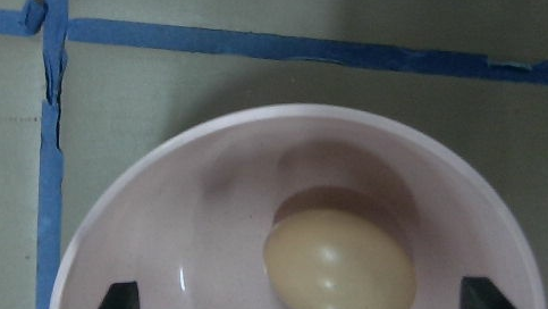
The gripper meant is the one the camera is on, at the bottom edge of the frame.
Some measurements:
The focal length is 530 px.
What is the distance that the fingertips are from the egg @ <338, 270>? 3.6 centimeters
